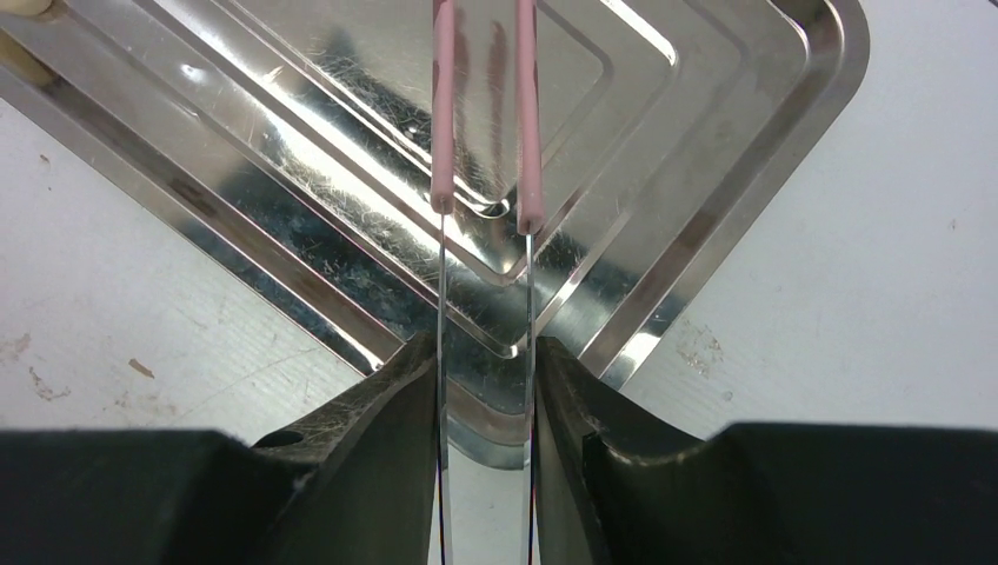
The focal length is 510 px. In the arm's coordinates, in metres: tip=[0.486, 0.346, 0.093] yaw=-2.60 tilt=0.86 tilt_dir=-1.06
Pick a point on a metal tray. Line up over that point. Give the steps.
Metal tray: pixel (240, 106)
Going straight down, the gripper lands at: (481, 321)
Error right in the picture ≈ -0.104 m
Error up in the picture ≈ 0.093 m
Picture right, in the arm's axes = (cos(yaw), sin(yaw)) = (cos(-2.60), sin(-2.60)) = (-0.857, -0.516)
Picture up, in the arm's axes = (-sin(yaw), cos(yaw)) = (0.516, -0.857)
Move = error right × picture right + error up × picture up = -0.104 × (-0.857, -0.516) + 0.093 × (0.516, -0.857) = (0.137, -0.026) m
New position = tip + move = (0.486, 0.346) + (0.137, -0.026) = (0.623, 0.320) m
Length of the move = √(0.137² + (-0.026)²) = 0.139 m
Lined up before moving (within 0.02 m)? 0.139 ≥ 0.02, so no
